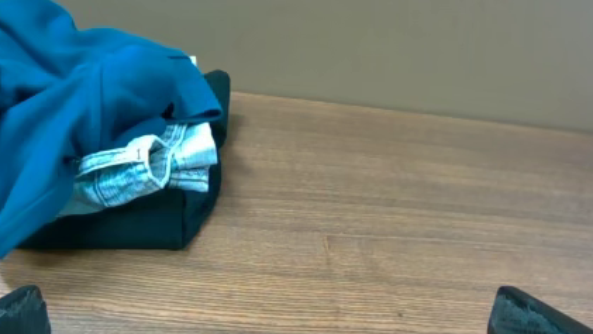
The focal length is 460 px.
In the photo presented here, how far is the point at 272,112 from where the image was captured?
574 mm

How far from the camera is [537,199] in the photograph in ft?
1.637

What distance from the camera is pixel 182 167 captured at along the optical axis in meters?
0.354

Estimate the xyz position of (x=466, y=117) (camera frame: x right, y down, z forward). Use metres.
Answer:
(0.241, -0.071, 0.660)

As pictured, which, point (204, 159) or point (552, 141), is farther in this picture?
point (552, 141)

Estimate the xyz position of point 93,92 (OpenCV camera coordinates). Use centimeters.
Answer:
(-13.6, -5.0, 29.8)

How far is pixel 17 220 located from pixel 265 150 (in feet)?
0.894

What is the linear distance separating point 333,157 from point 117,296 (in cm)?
27.5

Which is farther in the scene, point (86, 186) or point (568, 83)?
point (568, 83)

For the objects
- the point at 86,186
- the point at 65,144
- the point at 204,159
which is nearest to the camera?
the point at 65,144

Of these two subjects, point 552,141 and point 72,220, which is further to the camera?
point 552,141

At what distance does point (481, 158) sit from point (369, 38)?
0.660 ft

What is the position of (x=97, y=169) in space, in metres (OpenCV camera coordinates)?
(-0.132, 0.002, 0.296)

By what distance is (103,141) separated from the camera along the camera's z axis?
29.3 centimetres

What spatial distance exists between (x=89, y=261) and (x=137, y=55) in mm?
159

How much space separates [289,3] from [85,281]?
1.296ft

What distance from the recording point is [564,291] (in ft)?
1.250

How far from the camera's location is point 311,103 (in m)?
0.614

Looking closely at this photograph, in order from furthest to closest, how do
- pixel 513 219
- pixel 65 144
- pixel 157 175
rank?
1. pixel 513 219
2. pixel 157 175
3. pixel 65 144

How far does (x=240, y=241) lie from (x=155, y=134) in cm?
10.7

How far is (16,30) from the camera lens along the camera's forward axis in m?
0.386

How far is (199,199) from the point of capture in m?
0.367

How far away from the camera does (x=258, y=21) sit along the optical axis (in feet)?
1.842
